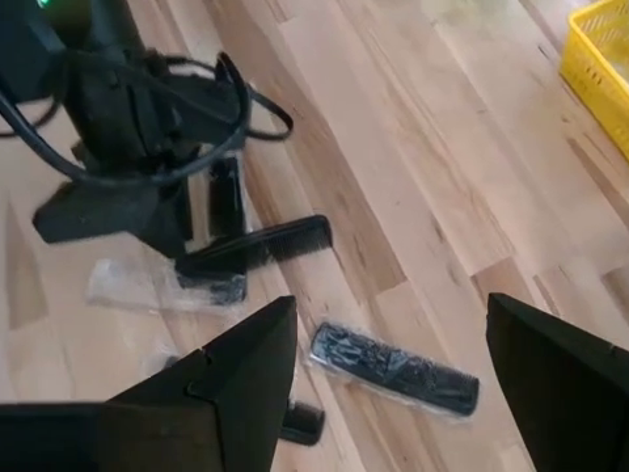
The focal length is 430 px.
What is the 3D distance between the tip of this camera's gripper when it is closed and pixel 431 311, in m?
0.23

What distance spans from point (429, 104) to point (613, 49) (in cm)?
16.8

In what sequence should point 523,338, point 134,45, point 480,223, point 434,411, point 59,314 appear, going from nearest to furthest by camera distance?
point 523,338 < point 134,45 < point 434,411 < point 480,223 < point 59,314

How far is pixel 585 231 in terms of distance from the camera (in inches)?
12.61

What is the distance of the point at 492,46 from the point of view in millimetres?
381

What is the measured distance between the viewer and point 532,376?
0.259ft

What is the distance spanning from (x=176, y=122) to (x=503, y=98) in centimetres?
27.5

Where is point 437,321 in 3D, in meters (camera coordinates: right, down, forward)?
(0.094, 0.066, 0.316)

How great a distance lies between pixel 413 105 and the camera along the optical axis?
37.3cm

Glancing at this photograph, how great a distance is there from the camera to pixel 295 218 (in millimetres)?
356

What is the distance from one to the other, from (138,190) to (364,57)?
25.4 cm

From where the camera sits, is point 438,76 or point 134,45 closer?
point 134,45

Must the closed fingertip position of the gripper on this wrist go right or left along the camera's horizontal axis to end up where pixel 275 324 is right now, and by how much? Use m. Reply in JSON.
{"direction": "left", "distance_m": 0.029}

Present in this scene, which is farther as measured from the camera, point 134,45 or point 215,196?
point 215,196

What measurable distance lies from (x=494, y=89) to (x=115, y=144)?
309 millimetres

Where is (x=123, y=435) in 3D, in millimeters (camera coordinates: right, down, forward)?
(-17, 18, 41)

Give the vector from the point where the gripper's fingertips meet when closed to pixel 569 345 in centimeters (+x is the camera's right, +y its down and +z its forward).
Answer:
(2.3, 0.1, -3.7)

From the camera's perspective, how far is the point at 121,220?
0.23 metres

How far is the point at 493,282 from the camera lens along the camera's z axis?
31.9 centimetres

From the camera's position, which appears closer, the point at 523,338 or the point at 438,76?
the point at 523,338

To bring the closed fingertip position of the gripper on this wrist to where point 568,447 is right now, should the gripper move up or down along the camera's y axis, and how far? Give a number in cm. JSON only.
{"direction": "down", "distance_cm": 1.8}

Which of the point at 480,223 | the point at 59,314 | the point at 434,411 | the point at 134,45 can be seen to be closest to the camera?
the point at 134,45

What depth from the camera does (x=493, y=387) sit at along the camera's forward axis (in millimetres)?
297

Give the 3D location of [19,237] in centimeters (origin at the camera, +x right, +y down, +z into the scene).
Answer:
(-24.8, 0.2, 38.2)

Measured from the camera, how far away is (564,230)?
1.060 ft

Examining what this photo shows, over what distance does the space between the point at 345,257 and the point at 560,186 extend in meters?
0.19

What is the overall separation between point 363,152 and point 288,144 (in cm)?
6.6
